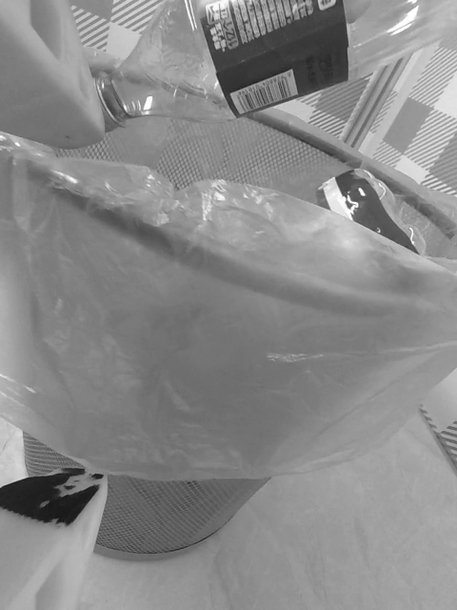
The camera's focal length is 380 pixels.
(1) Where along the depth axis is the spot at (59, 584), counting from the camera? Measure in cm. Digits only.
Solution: 6.9
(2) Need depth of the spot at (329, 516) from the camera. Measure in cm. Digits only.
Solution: 36.6
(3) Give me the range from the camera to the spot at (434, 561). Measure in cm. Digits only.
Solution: 37.0
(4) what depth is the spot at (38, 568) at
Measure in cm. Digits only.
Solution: 6.0
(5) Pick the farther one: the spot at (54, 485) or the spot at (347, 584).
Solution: spot at (347, 584)
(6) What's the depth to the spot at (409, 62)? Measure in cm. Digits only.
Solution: 75.0
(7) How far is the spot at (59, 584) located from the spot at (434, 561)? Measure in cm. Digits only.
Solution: 43.7
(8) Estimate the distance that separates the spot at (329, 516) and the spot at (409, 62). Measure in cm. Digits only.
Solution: 83.7
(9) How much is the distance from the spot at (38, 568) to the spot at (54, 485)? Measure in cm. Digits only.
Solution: 2.7
